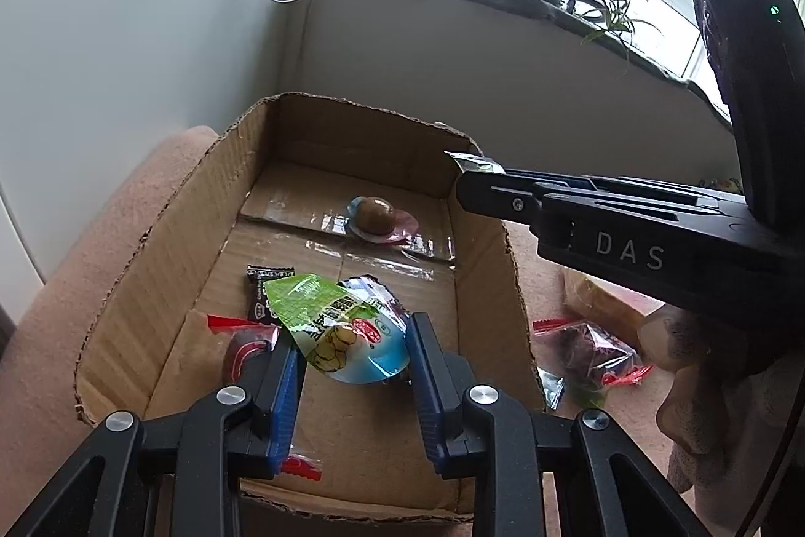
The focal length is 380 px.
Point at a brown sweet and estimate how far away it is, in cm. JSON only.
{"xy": [376, 215], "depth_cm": 25.6}
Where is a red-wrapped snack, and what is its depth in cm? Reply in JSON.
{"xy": [249, 338], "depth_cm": 15.3}
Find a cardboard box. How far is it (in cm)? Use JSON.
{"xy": [273, 187], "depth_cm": 28.0}
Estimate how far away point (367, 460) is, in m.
0.15
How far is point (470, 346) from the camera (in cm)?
20.0
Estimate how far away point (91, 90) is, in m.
0.20
